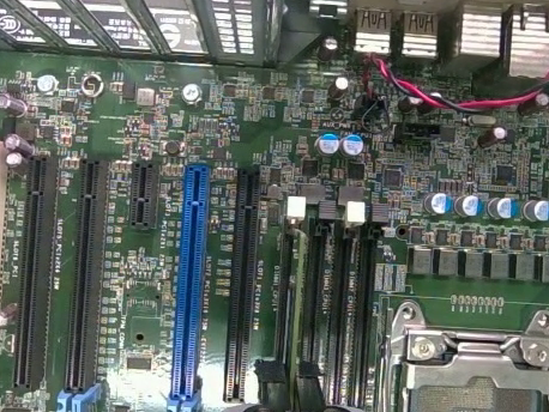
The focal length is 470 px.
Looking at this photo, what's the depth of the open processor socket located at (476, 377)? Answer: I'd estimate 0.187 metres.
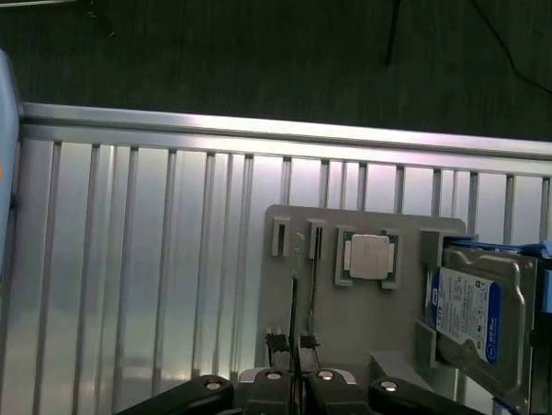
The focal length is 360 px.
Looking at this photo, what's the depth of the processor located at (366, 257)? Answer: I'd estimate 0.356 metres.
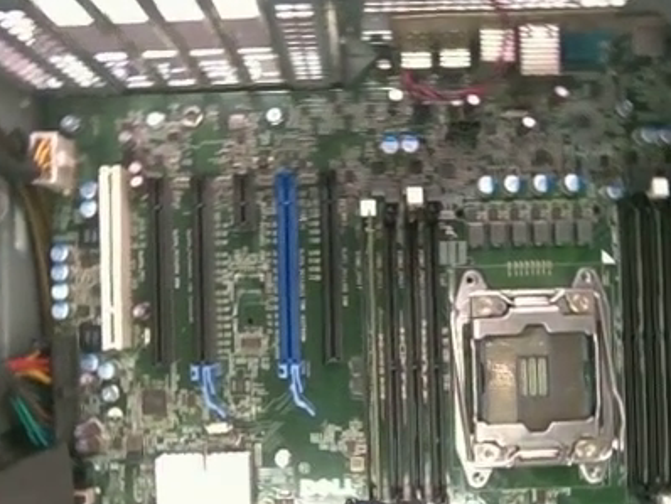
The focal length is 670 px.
Looking at this photo, what's the depth of the socket located at (538, 373)? Answer: I'd estimate 0.311 metres.
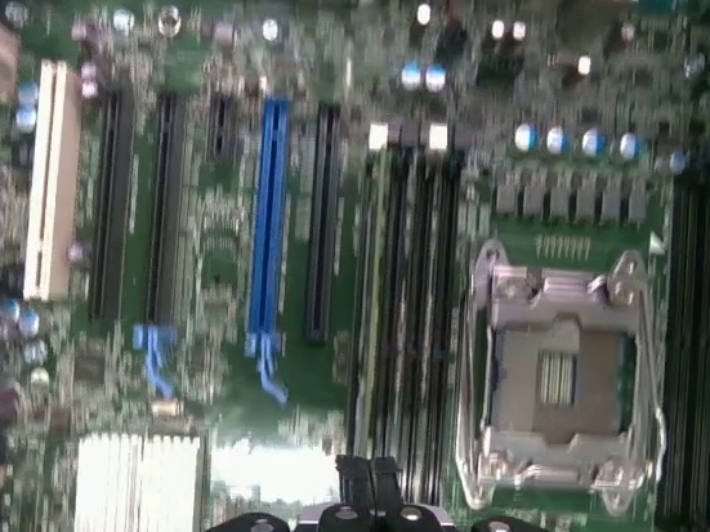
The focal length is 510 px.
Looking at this photo, what's the depth of the point at (355, 114)? Answer: I'd estimate 0.202 metres.
